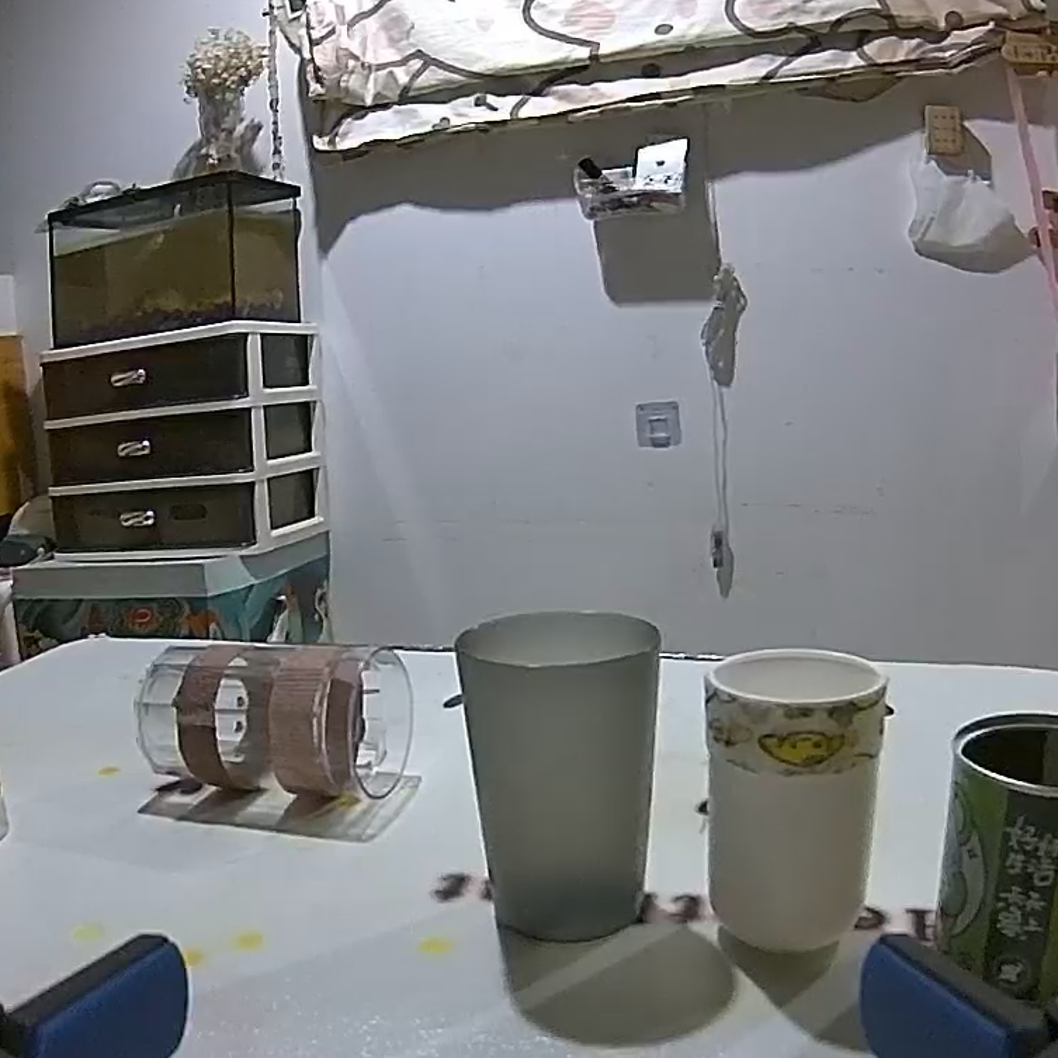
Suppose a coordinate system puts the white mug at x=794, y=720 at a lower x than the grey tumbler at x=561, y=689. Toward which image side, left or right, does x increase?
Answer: left
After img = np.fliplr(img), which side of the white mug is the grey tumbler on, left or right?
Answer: right
